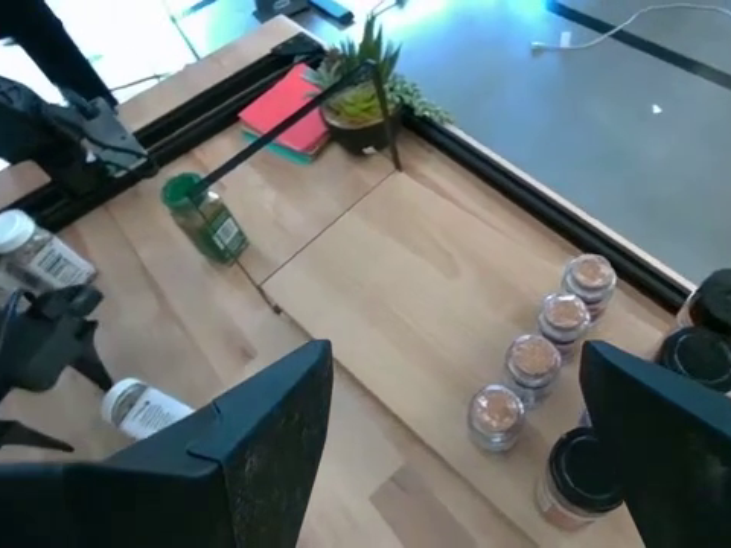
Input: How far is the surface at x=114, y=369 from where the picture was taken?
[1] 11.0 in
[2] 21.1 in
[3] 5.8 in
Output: 2
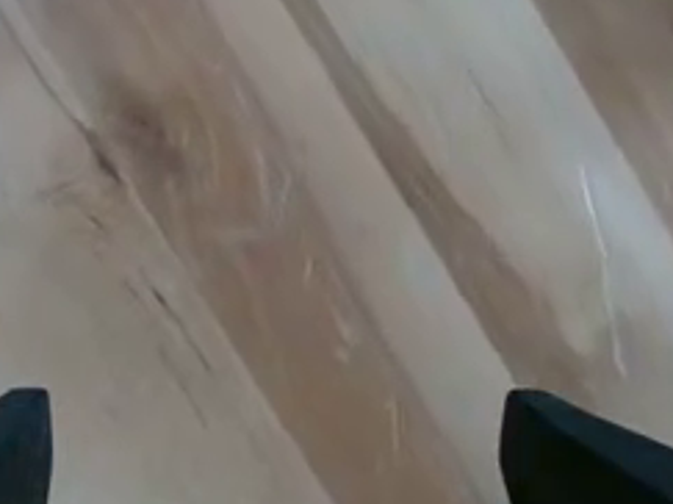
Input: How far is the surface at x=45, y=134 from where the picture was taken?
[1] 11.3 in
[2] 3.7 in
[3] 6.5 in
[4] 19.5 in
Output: 3
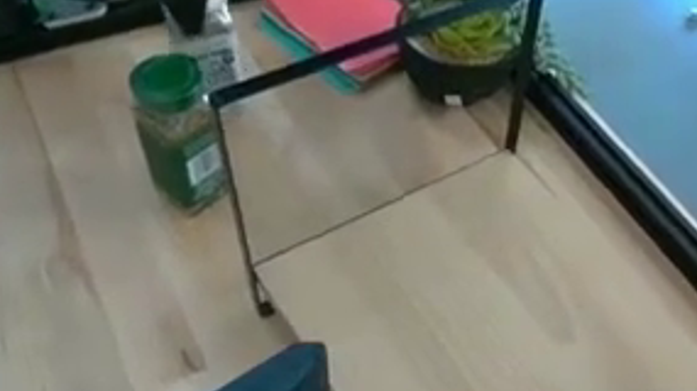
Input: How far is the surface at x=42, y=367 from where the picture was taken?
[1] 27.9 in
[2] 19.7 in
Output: 2
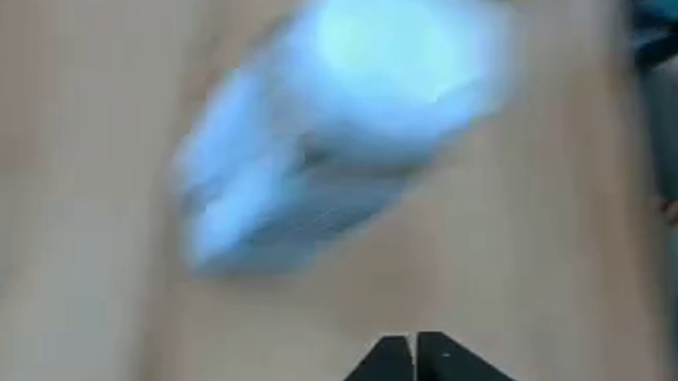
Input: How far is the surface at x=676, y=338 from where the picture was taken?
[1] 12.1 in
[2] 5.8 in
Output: 1
